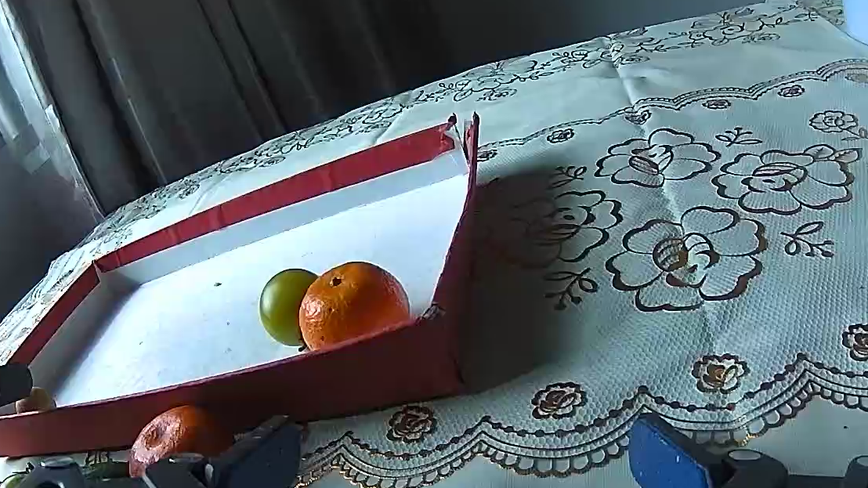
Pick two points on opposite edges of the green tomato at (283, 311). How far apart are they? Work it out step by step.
Physical size ≈ 3.2 cm
Endpoints: (277, 340), (292, 269)
Size in the image = √((292 - 277)² + (340 - 269)²) = 73 px
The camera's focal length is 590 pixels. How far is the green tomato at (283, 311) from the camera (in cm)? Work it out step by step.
Depth = focal length · physical size / size in the image = 590 · 3.2 / 73 = 25.9 cm
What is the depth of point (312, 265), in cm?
32.5
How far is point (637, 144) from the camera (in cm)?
32.3
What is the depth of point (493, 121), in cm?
43.7
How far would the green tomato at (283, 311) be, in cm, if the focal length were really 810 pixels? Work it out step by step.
Depth = focal length · physical size / size in the image = 810 · 3.2 / 73 = 35.5 cm
